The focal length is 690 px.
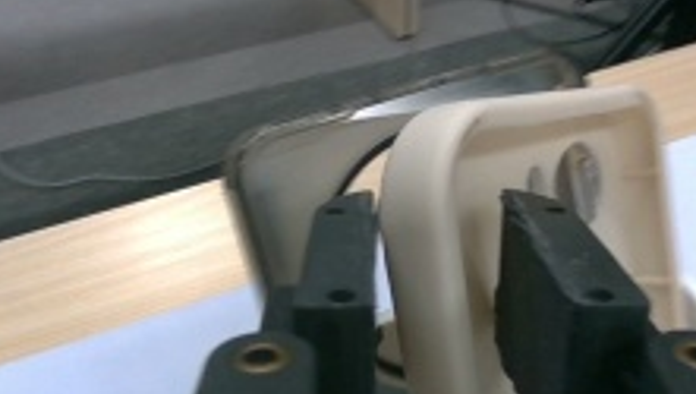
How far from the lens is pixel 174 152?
1.480 m

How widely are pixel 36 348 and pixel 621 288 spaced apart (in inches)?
10.93

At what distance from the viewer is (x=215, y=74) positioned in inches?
67.35

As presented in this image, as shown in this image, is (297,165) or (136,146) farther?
(136,146)

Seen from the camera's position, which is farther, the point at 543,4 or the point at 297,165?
the point at 543,4

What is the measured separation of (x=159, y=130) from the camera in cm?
154.1

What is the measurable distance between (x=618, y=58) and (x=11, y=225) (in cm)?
127.6

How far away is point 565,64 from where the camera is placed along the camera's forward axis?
0.140 metres

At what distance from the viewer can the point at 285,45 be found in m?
1.802

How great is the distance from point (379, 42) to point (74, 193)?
0.843 meters

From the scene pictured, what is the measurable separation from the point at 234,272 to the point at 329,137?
0.661ft

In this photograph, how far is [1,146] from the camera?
1.530m

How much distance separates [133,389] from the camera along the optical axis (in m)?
0.254

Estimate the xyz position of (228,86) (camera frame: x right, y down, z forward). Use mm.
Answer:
(-286, -265, 1667)

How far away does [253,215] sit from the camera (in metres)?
0.124

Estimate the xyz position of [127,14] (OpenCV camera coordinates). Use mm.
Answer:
(-623, -518, 1976)

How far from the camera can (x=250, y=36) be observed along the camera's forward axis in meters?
1.849

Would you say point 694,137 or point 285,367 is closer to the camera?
point 285,367

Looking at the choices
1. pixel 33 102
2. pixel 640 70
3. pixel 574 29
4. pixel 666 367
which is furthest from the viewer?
pixel 574 29

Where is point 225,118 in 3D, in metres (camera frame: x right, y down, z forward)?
(-0.276, -0.178, 1.570)

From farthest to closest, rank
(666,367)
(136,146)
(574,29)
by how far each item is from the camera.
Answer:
(574,29) → (136,146) → (666,367)

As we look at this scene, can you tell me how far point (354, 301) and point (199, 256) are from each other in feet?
0.865

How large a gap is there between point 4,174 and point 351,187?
150.3 centimetres
